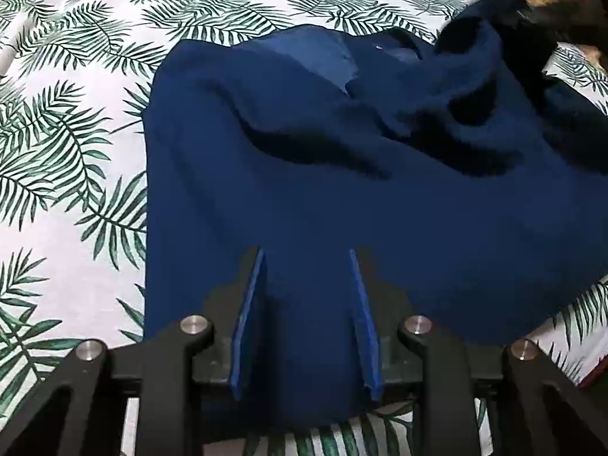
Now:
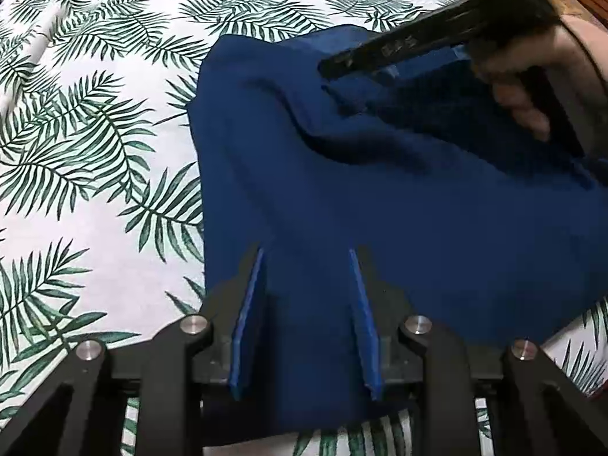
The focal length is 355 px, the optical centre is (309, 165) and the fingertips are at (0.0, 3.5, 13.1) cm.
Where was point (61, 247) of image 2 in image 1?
[22, 257]
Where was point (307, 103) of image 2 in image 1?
[258, 105]
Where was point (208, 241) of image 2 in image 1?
[150, 248]
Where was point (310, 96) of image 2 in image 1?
[262, 98]
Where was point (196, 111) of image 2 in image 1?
[148, 117]
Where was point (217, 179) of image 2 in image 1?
[167, 185]
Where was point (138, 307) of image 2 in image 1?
[90, 314]
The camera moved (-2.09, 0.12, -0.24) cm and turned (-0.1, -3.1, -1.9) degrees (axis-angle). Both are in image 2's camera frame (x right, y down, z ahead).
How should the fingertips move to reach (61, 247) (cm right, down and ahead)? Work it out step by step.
In image 1: (22, 257)
Lens distortion: too large to triangulate
Depth by eye ≈ 17.3 cm
Right of the camera ≈ -15.1 cm
Down from the camera ≈ 5.0 cm
From the fingertips = (right, down, depth) − fingertips = (-15.1, 5.0, 17.3) − (0.0, 3.5, 13.1) = (-15.1, 1.5, 4.2) cm
Between the fingers? no
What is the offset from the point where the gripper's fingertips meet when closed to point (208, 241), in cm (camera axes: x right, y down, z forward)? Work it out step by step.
In image 1: (150, 248)
Lens distortion: too large to triangulate
Depth by eye ≈ 16.3 cm
Right of the camera ≈ -4.9 cm
Down from the camera ≈ 3.7 cm
From the fingertips = (right, down, depth) − fingertips = (-4.9, 3.7, 16.3) − (0.0, 3.5, 13.1) = (-4.9, 0.2, 3.2) cm
Between the fingers? no
